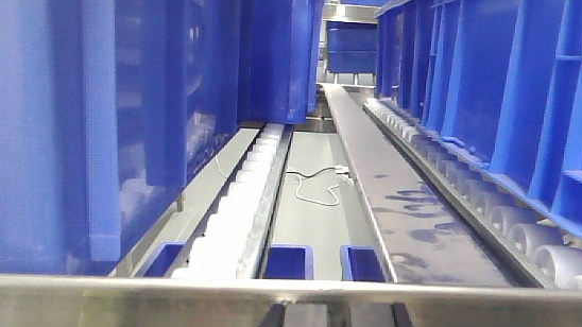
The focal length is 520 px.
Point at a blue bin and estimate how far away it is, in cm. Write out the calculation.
Location: (281, 28)
Endpoints: (247, 44), (318, 51)
Size in the image = √((318 - 247)² + (51 - 44)²) = 71 px
Real size ≈ 8.4 cm
Distance = focal length · real size / size in the image = 520 · 8.4 / 71 = 61.5 cm
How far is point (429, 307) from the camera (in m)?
0.167
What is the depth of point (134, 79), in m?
0.215
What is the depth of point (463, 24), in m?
0.427
